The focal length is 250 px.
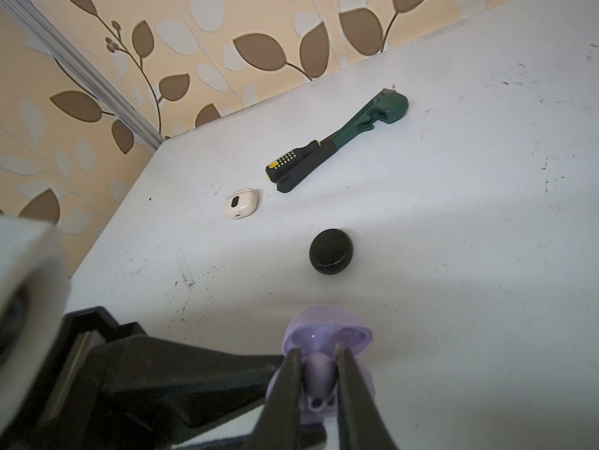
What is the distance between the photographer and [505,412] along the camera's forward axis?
158 millimetres

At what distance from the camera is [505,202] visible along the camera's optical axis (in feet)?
0.740

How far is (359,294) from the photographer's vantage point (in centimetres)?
24.6

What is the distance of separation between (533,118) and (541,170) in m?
0.074

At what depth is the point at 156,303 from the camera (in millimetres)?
379

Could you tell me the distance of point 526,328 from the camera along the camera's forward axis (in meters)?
0.174

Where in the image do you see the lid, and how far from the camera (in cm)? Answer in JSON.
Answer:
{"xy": [327, 331], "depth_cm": 10.8}

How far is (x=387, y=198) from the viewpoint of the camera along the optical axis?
0.956ft

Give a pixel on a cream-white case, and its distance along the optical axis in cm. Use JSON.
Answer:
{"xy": [239, 203], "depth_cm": 38.0}

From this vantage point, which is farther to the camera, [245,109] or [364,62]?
[245,109]

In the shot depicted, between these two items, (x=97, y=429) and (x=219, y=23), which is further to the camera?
(x=219, y=23)

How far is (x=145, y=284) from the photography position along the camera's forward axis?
41.6cm

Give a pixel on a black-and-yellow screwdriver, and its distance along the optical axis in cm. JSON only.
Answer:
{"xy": [292, 159], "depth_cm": 38.0}

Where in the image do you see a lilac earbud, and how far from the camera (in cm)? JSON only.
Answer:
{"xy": [317, 385], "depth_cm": 8.8}

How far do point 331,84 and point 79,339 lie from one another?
52.8 centimetres

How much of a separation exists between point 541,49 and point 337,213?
346 millimetres

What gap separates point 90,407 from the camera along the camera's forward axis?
9.3cm

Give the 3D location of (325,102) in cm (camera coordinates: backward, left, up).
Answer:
(-47.9, -5.3, 22.2)

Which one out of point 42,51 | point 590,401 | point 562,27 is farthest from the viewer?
point 42,51

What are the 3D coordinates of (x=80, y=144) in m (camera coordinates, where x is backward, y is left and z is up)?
(-0.643, 0.521, 0.182)

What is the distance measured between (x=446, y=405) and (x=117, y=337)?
208mm

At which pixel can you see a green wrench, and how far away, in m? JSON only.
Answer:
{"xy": [358, 128], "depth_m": 0.373}

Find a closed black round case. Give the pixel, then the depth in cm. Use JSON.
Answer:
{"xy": [330, 251], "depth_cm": 26.6}
